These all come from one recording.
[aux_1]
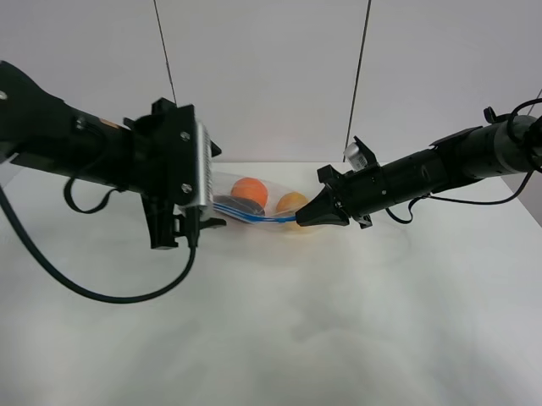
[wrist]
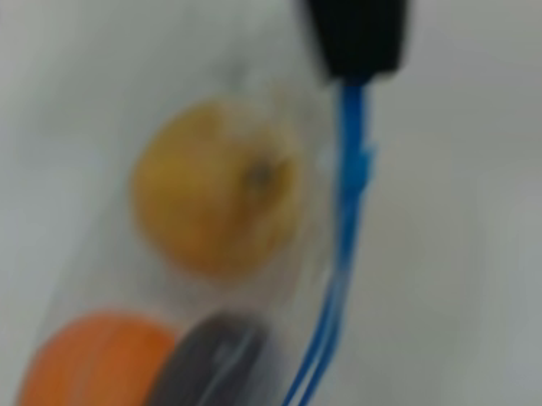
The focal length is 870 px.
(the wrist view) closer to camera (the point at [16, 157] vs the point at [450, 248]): The point at [450, 248].
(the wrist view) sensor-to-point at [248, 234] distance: 36 cm.
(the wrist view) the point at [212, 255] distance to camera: 37 cm.
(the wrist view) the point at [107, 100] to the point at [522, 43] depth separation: 14 cm.
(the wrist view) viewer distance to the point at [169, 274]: 44 cm.
